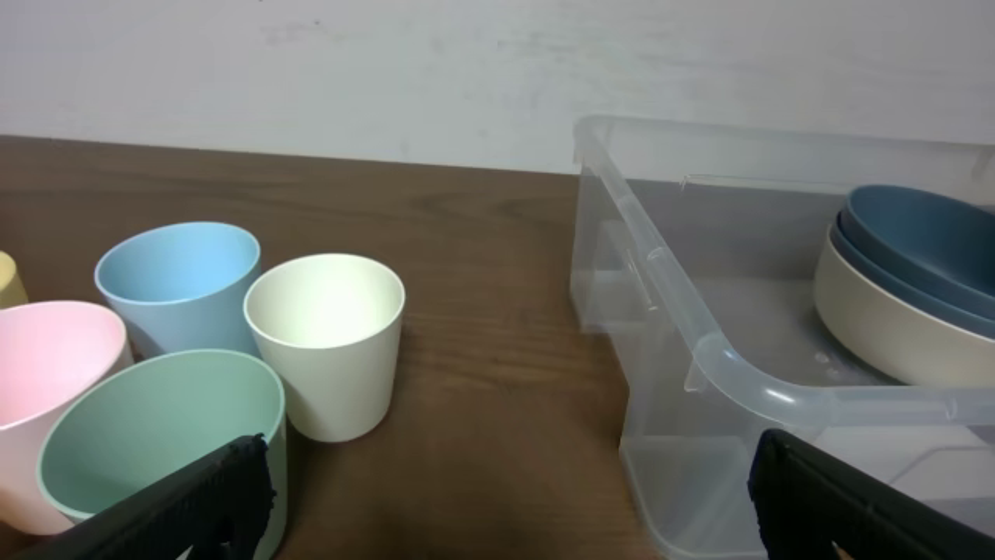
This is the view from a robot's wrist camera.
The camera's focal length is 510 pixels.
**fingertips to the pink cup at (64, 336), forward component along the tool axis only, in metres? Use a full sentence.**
The gripper's remaining advance to be level with the pink cup at (64, 336) is 0.129 m.

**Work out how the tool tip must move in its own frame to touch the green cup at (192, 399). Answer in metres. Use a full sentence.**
Measured from the fingertips in the end effector's frame, the green cup at (192, 399) lies 0.136 m to the left, 0.072 m down and 0.104 m forward.

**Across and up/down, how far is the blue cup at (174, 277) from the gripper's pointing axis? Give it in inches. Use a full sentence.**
In the gripper's own frame, pointing the fingers straight at the blue cup at (174, 277) calls for a shift of 7.5 in to the left and 2.2 in down.

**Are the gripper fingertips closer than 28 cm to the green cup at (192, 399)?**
Yep

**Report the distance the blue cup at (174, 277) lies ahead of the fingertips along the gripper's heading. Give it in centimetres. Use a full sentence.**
Along the gripper's pointing direction, the blue cup at (174, 277) lies ahead of the fingertips by 19.4 cm.

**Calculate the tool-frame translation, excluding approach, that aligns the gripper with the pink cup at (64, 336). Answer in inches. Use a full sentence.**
The alignment correction needed for the pink cup at (64, 336) in the tool frame is 8.1 in to the left and 2.2 in down.

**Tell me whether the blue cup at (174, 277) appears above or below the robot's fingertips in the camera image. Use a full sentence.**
The blue cup at (174, 277) appears above the robot's fingertips in the camera image.

